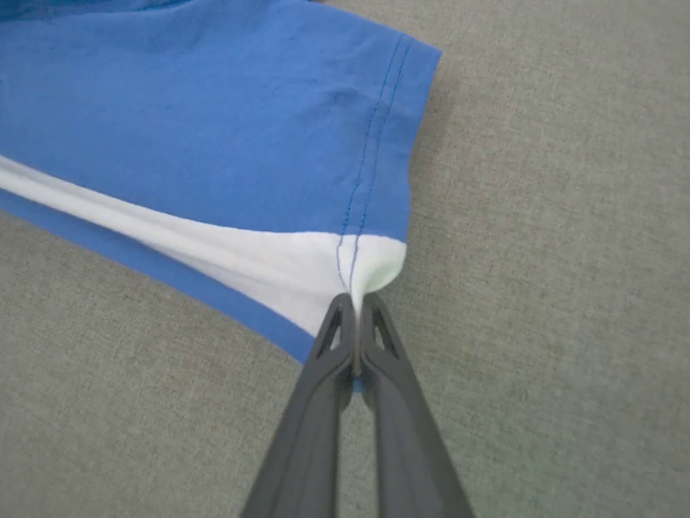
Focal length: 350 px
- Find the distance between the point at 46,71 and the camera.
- 19.4 cm
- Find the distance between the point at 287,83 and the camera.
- 17.0 cm
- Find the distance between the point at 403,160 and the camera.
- 15.0 cm
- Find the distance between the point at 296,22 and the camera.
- 17.8 cm
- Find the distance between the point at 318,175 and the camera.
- 14.8 cm
